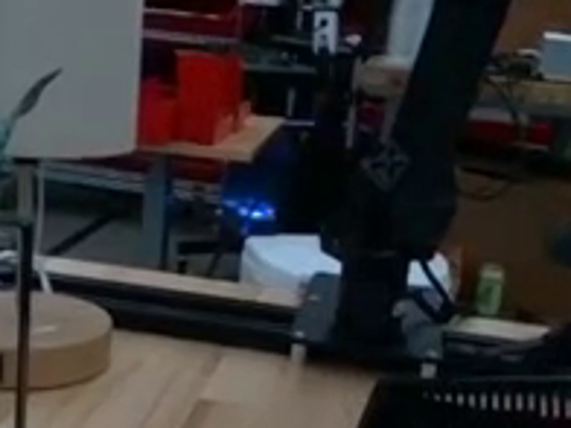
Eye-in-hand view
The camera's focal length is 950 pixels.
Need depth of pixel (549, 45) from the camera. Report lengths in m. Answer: 2.47 metres.
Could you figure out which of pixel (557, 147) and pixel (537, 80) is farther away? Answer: Pixel (557, 147).
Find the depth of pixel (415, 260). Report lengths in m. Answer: 0.78 metres.
